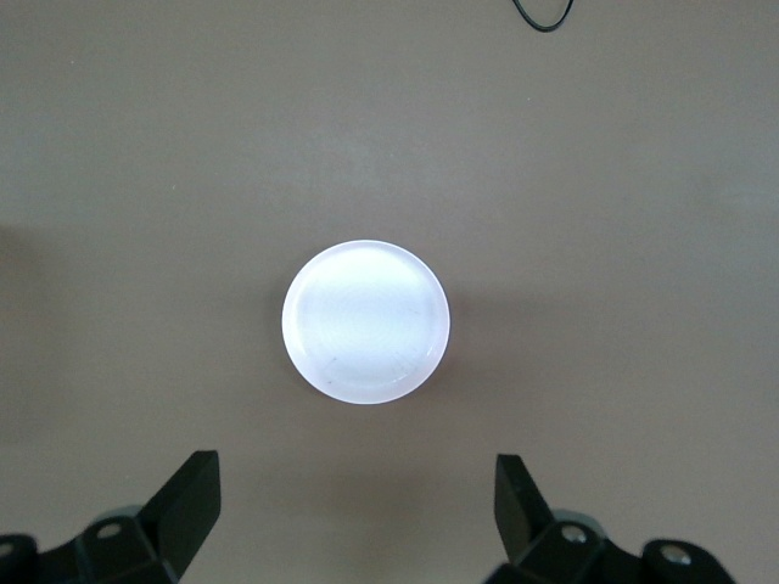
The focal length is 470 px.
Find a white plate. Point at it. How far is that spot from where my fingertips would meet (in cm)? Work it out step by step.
Where the fingertips would meet: at (361, 465), depth: about 16.4 cm
White plate: at (366, 309), depth: about 53.2 cm
Forward = object depth - fingertip depth = 53.2 - 16.4 = 36.8 cm
Right of the fingertips: about -1.8 cm
Down from the fingertips: about -4.2 cm
Straight-line distance = sqrt(forward^2 + right^2 + down^2) = sqrt(36.8^2 + (-1.8)^2 + (-4.2)^2) = 37.1 cm
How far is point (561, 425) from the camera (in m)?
0.560
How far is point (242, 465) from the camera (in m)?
0.560
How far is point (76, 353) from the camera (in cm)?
53.7
